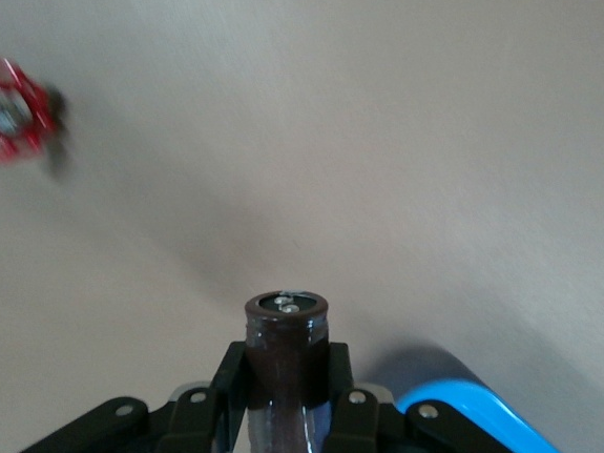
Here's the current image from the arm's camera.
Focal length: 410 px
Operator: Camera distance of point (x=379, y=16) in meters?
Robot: The depth is 0.220 meters.
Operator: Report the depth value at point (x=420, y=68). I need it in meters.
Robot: Maybe 0.222 meters.
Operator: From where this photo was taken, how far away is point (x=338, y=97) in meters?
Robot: It's 0.228 meters away.
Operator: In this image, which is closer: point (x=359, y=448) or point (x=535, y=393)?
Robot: Going with point (x=359, y=448).
